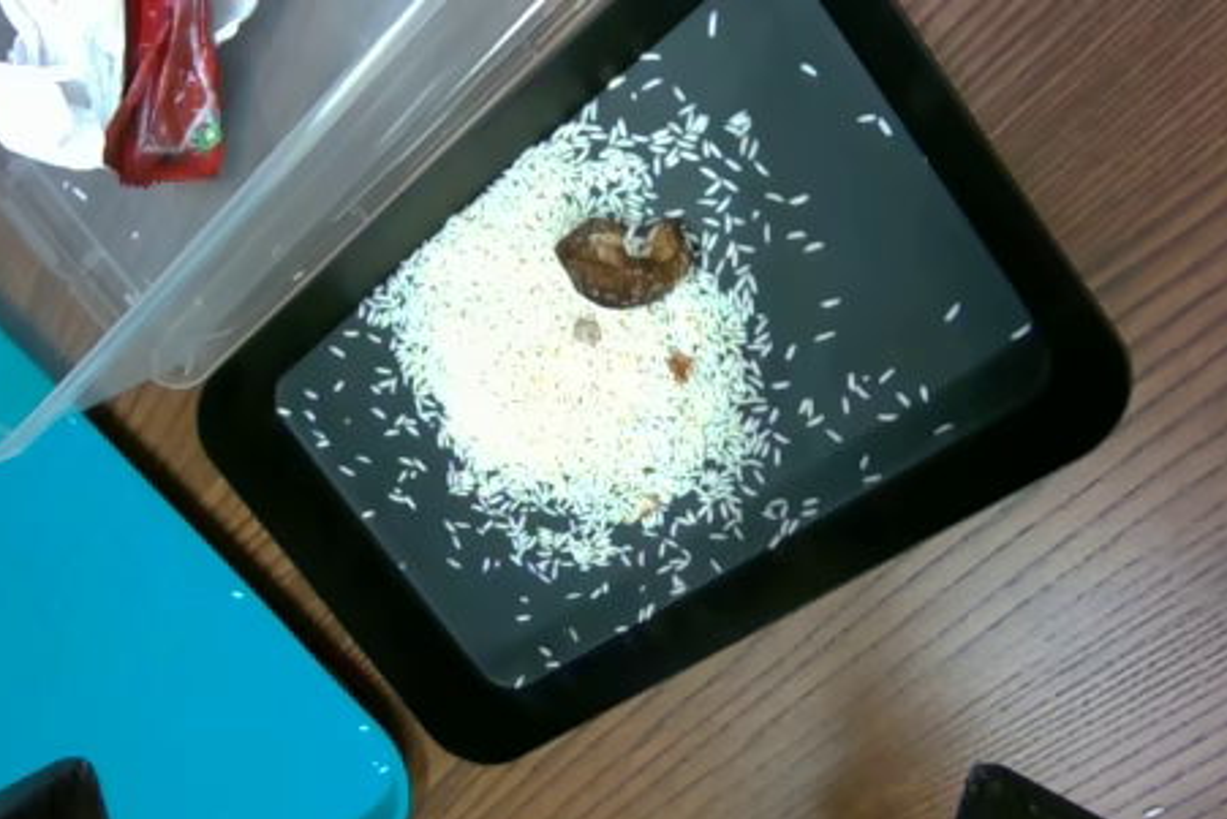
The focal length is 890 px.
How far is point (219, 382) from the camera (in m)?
0.359
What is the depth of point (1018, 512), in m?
0.302
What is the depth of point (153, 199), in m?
0.348
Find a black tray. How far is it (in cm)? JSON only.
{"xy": [463, 629], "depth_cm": 37.8}
